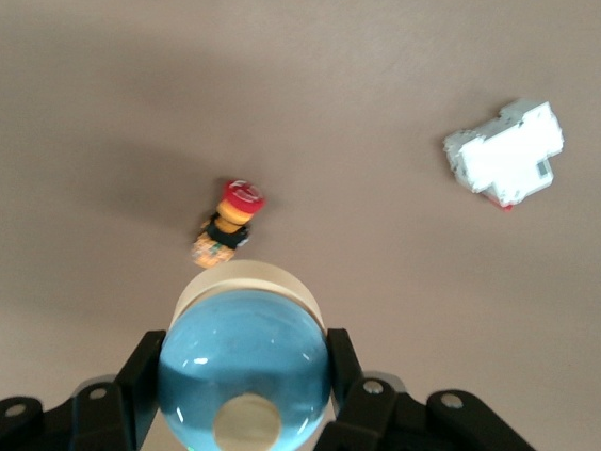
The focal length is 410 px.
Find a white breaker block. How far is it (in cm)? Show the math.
Pixel: (505, 150)
Opposite edges: (491, 120), (530, 194)
Size in pixels = √((530 - 491)² + (194 - 120)²) = 84 px
Physical size ≈ 7.0 cm
Distance = focal length · physical size / size in pixels = 410 · 7.0 / 84 = 34.2 cm
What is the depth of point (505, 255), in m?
0.395
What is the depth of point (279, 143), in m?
0.357
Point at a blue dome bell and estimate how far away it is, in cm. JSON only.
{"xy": [244, 366], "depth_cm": 12.0}
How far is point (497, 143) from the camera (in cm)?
32.5
